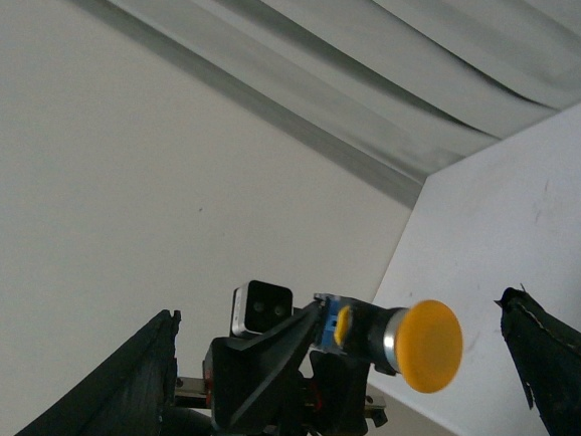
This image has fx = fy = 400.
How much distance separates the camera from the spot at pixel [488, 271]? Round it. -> 57 cm
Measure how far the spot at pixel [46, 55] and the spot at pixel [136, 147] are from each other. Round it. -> 25 cm
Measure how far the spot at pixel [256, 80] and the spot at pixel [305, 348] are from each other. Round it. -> 71 cm
